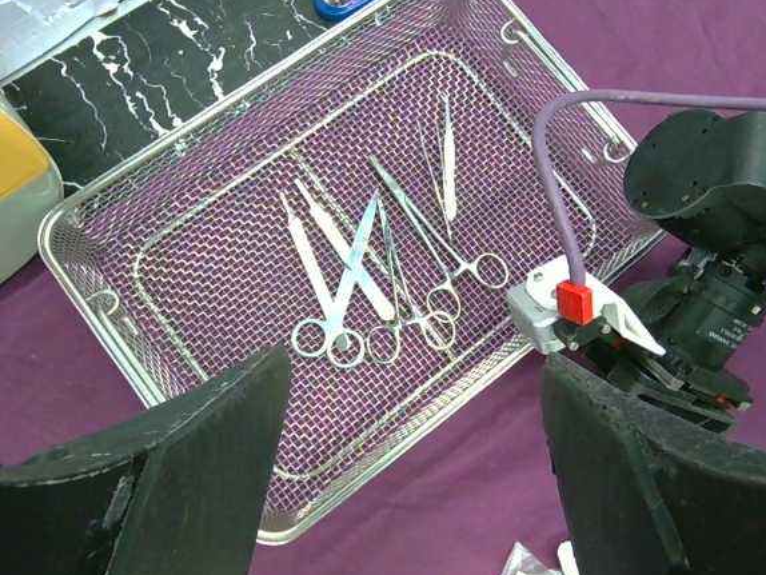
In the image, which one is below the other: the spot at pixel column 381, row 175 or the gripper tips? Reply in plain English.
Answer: In the image, the gripper tips are below the spot at pixel column 381, row 175.
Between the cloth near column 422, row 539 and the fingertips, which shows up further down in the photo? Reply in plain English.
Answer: The cloth near column 422, row 539 is further down in the photo.
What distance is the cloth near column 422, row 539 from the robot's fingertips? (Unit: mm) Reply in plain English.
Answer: The gap between the jaw tips and the cloth near column 422, row 539 is about 266 millimetres.
